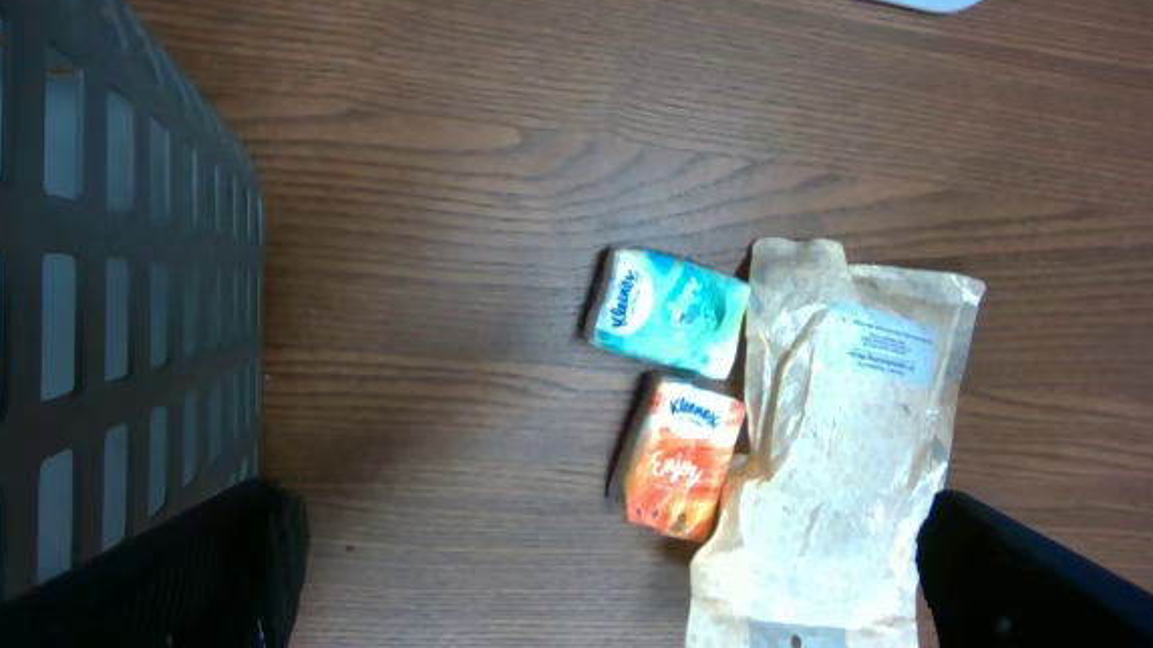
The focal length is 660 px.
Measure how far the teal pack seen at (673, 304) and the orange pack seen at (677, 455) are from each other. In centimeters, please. 7.7 cm
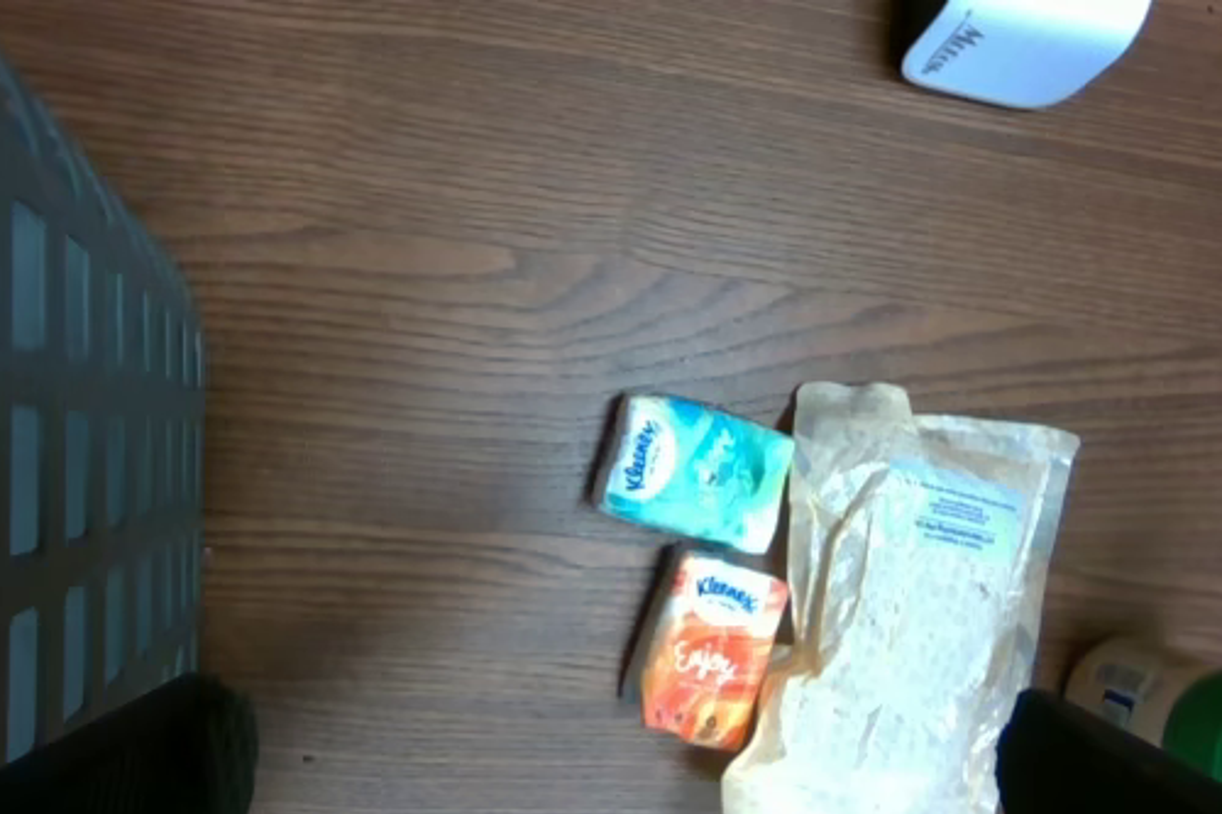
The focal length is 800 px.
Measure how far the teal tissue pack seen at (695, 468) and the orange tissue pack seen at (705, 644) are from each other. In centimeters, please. 7.4 cm
